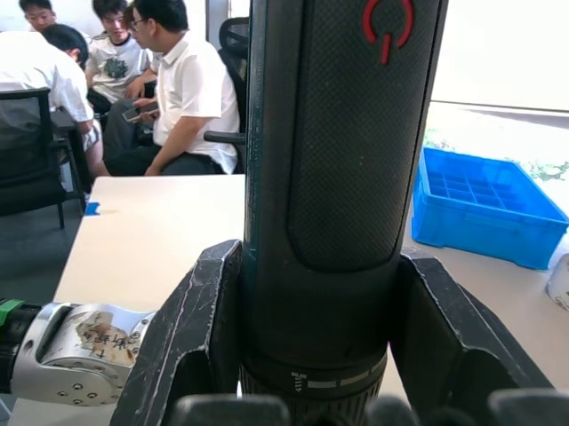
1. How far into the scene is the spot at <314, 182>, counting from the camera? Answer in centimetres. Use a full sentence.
From where the picture was taken, the spot at <314, 182> is about 6.1 centimetres away.
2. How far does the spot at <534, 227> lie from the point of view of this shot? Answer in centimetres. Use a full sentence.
The range from the camera to the spot at <534, 227> is 46.0 centimetres.
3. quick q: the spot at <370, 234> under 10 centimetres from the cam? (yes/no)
Yes
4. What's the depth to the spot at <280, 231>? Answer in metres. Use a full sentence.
The z-distance from the camera to the spot at <280, 231> is 0.065 metres.
